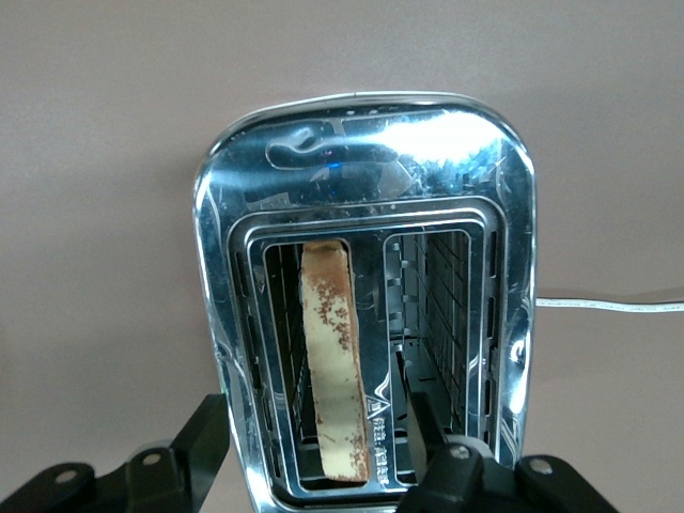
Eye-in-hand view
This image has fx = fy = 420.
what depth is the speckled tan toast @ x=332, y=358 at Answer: Approx. 16.1 centimetres
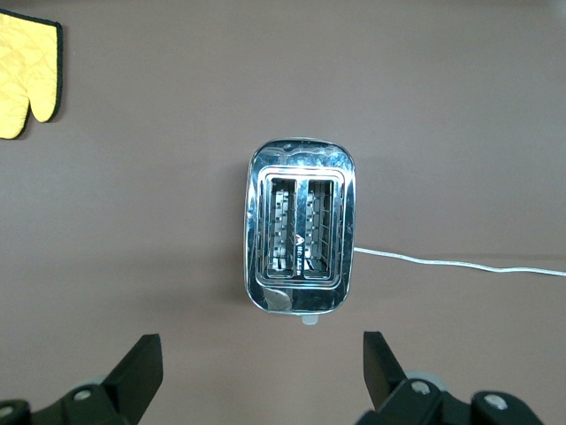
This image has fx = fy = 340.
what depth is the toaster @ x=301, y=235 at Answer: Approx. 48.3 centimetres
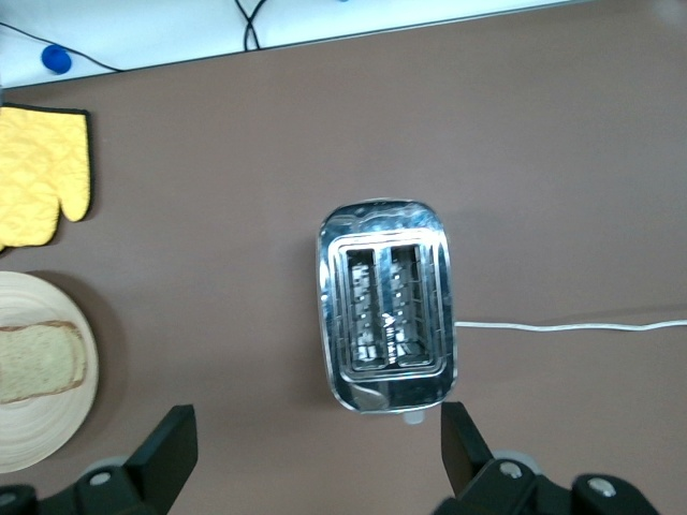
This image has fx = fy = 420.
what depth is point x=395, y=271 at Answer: Approx. 58.7 centimetres
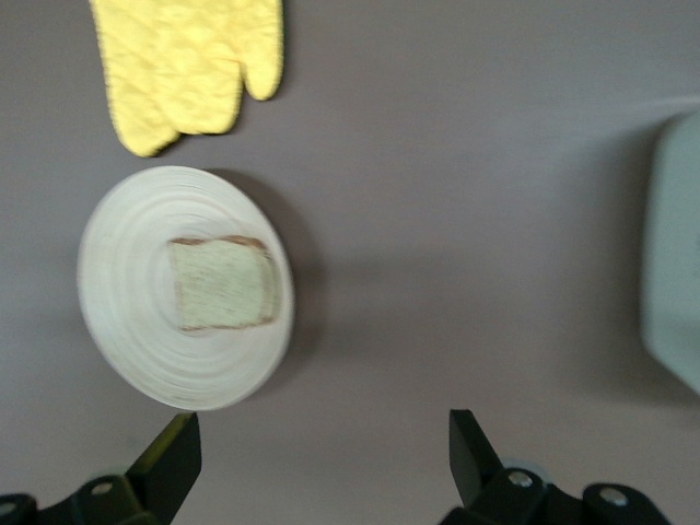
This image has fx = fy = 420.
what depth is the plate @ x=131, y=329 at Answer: Approx. 56.0 centimetres
